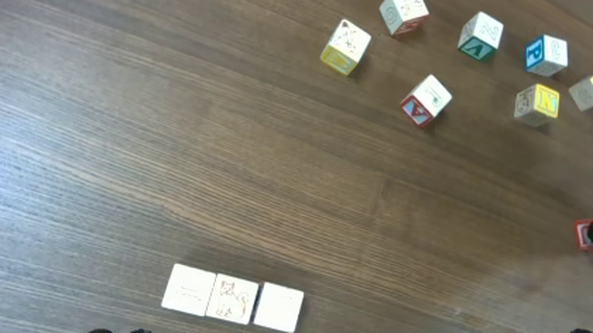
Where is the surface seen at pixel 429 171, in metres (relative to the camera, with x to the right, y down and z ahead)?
(0.125, 0.005, 0.418)

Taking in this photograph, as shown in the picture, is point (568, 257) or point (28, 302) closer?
point (28, 302)

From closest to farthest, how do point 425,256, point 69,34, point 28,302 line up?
point 28,302 < point 69,34 < point 425,256

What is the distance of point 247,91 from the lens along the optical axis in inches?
15.54

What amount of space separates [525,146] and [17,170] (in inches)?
17.52

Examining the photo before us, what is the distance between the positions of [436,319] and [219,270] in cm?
19.2

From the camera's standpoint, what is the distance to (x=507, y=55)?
474mm

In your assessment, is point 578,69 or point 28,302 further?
point 578,69

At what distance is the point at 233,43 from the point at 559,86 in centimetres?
35.4

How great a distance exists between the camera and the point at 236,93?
0.39 meters

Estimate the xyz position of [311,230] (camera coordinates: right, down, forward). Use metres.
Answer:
(0.013, 0.053, 0.379)

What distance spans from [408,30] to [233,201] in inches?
9.32

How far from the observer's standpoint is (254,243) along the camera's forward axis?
36.6 centimetres

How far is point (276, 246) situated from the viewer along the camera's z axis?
369 millimetres

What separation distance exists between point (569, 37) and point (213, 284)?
474 millimetres

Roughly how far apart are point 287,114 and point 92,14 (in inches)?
6.62

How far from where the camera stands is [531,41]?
488mm

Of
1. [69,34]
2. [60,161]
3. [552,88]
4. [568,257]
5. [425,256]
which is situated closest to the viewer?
[60,161]

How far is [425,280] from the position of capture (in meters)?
0.39

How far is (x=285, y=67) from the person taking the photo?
1.341ft

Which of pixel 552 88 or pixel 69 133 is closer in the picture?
pixel 69 133

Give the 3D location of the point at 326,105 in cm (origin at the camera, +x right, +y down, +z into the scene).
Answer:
(2.8, -5.4, 40.9)

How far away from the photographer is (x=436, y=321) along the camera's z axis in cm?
38.5
